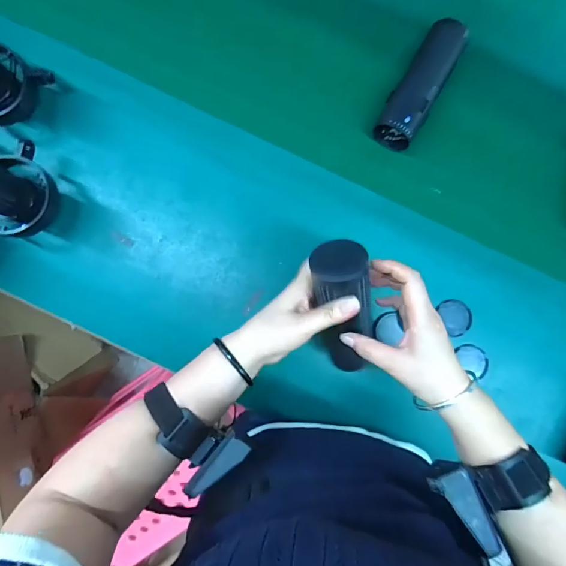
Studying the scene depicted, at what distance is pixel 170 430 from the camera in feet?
0.994

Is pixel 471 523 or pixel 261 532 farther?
pixel 471 523

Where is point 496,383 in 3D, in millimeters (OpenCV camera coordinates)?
(294, 138, 489)

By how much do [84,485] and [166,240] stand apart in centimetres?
31.3

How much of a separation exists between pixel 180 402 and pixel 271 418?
21.8 cm

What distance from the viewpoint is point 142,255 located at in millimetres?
502

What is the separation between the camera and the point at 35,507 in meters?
0.257

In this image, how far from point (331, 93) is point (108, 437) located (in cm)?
51.3

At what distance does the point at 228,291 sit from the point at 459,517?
1.145ft

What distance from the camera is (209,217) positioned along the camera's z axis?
1.636 ft

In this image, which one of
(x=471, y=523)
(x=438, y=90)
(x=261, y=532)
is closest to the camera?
(x=261, y=532)

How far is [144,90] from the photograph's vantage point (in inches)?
20.21

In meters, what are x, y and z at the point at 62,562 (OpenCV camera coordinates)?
(-0.120, 0.152, 0.194)

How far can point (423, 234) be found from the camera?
514mm

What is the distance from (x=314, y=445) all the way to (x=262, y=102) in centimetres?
46.4

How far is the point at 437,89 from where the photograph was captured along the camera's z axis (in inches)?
18.45

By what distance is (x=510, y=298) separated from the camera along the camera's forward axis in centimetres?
51.0

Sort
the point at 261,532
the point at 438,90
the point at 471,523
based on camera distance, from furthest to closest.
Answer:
the point at 438,90
the point at 471,523
the point at 261,532

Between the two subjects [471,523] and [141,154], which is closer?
[471,523]

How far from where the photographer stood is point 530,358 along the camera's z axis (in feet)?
1.635

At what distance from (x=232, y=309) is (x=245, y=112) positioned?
28.8 centimetres

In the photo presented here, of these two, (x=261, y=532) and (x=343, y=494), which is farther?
(x=343, y=494)

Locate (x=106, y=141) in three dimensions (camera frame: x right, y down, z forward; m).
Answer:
(-0.255, -0.205, 0.513)
